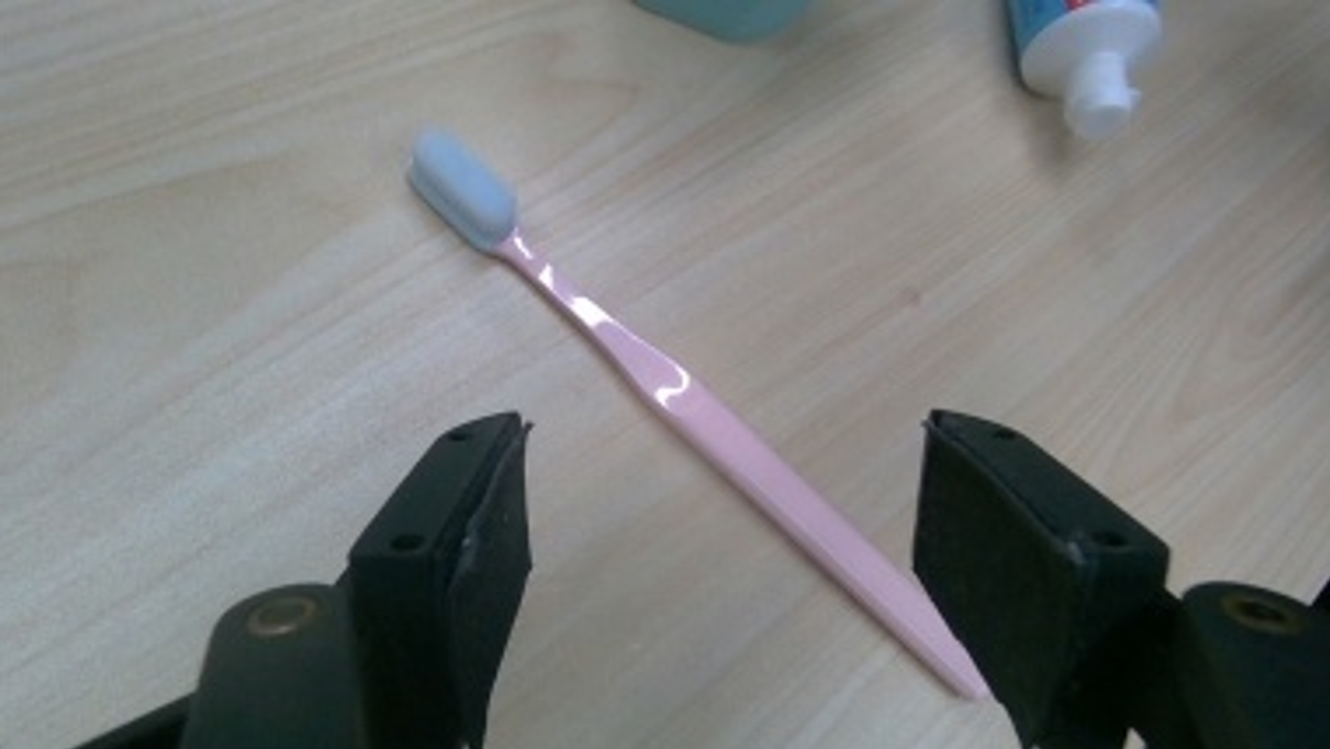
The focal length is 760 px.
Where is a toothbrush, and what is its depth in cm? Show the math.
Position in the image: (680, 390)
Endpoints: (415, 144), (989, 698)
Span in pixels = sqrt((989 - 415)**2 + (698 - 144)**2) = 798 px
Physical span ~ 19.0 cm
Distance from the camera = focal length * physical span / span in pixels = 760 * 19.0 / 798 = 18.1 cm
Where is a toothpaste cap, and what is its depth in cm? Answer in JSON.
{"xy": [1100, 99], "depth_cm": 22.0}
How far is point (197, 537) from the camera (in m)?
0.15
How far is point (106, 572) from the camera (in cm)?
14.0
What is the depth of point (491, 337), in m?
0.17
